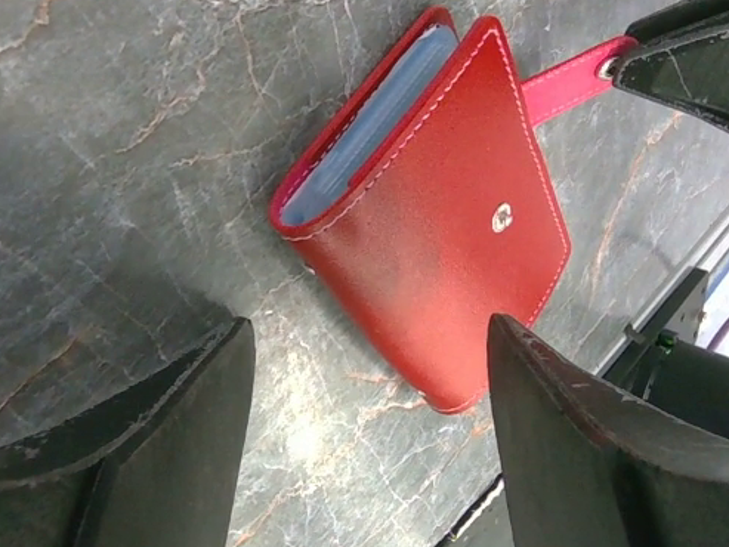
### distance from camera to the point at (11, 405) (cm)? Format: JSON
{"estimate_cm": 12}

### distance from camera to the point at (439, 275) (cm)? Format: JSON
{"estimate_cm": 17}

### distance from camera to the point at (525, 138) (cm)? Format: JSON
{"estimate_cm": 18}

